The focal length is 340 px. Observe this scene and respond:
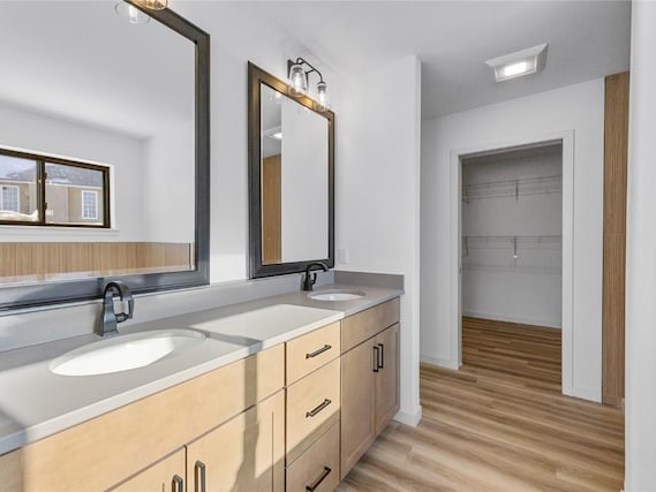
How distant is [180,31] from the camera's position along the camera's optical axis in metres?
1.44

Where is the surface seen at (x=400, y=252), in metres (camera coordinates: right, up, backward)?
(0.49, -0.05, -2.30)

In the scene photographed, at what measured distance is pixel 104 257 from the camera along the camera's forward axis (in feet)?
3.93

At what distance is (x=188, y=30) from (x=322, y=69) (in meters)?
1.07

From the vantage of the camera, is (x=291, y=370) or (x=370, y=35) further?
(x=370, y=35)

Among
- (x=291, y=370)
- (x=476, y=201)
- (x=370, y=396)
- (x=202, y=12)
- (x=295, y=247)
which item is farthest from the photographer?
(x=476, y=201)

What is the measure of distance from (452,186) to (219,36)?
231 centimetres

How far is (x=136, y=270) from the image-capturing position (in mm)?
1300

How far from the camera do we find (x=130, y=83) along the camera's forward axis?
4.29 ft

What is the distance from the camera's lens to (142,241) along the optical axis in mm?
1322

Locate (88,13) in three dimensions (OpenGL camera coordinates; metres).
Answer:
(-0.85, 0.82, -1.15)

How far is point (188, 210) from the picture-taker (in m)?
1.48

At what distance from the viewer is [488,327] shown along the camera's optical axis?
14.8 feet

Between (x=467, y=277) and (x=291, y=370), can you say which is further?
(x=467, y=277)

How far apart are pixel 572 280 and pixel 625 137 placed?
42.5 inches

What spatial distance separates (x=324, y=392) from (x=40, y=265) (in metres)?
1.14

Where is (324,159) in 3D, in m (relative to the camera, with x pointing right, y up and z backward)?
(-0.03, 0.63, -2.45)

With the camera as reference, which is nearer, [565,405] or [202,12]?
[202,12]

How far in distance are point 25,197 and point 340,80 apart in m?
2.14

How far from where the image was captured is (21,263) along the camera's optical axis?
99 centimetres

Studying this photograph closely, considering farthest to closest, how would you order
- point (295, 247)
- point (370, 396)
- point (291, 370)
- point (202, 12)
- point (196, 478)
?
point (295, 247)
point (370, 396)
point (202, 12)
point (291, 370)
point (196, 478)

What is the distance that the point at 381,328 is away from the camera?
1973 mm

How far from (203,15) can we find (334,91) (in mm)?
1123
